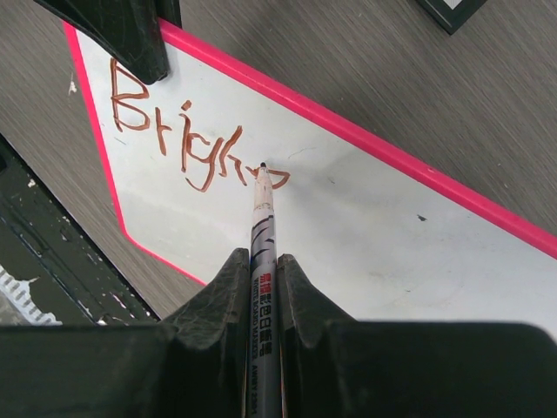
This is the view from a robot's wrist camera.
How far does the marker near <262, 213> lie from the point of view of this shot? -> 6.0 inches.
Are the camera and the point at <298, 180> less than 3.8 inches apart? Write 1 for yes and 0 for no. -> 0
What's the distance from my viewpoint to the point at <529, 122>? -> 13.9 inches.
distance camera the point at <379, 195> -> 6.6 inches.
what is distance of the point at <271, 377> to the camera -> 4.1 inches.
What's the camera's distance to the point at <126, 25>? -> 5.6 inches.
